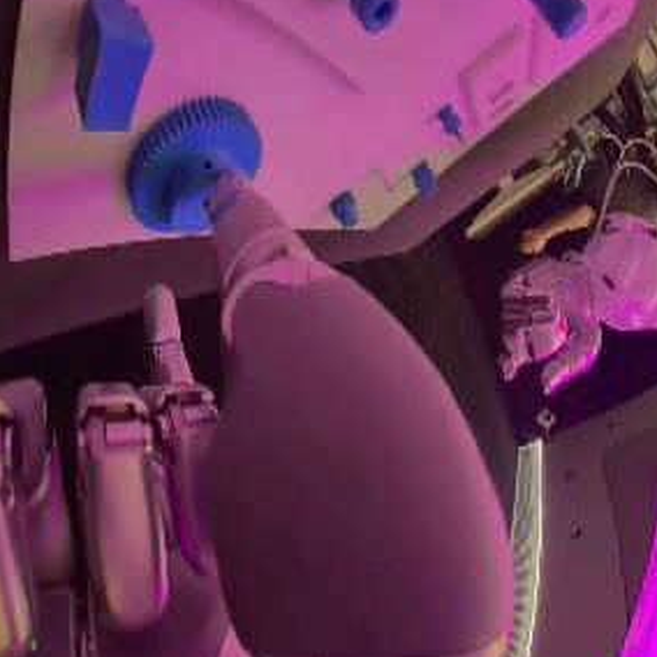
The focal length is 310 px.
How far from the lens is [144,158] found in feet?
0.317

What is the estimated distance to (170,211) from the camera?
11.5 cm

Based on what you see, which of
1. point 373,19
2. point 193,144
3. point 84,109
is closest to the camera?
point 84,109

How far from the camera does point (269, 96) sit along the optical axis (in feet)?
0.390

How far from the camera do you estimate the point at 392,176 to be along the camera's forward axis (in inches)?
11.25

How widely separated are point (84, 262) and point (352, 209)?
0.201 m

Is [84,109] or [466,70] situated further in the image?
[466,70]

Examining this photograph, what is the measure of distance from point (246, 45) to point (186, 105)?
2.8cm

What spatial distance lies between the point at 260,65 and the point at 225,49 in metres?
0.018

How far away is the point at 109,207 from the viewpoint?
4.37 inches

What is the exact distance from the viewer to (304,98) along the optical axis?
0.433 feet

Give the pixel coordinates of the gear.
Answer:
(186, 167)

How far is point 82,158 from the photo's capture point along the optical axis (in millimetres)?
82

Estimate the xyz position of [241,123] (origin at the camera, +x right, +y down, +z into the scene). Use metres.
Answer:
(-0.031, -0.067, 0.113)

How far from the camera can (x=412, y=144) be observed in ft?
0.805

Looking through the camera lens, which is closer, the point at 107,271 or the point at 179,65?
the point at 179,65

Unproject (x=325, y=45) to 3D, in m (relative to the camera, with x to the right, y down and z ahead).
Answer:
(0.004, -0.084, 0.100)
